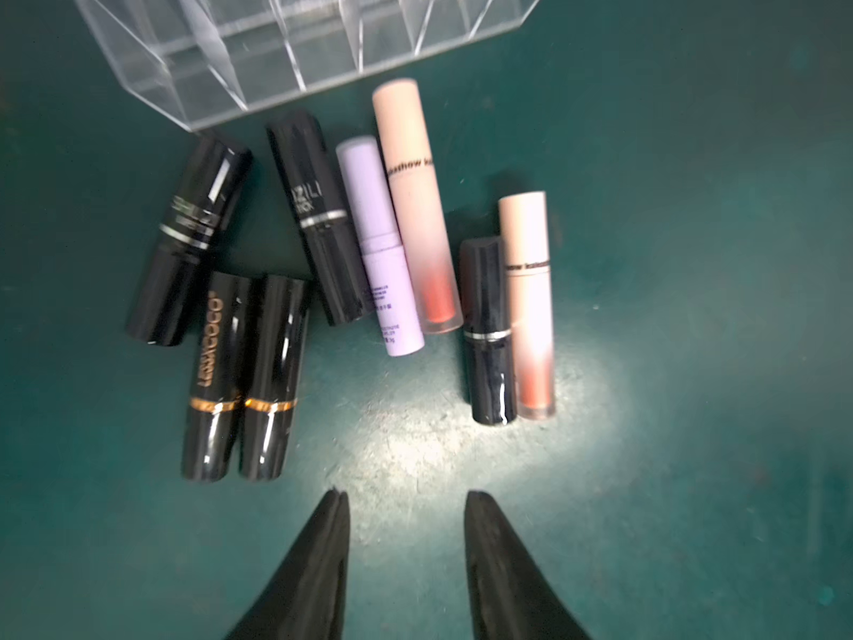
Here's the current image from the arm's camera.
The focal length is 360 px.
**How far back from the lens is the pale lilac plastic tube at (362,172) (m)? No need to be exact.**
0.14 m

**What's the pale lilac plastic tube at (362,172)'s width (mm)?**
16 mm

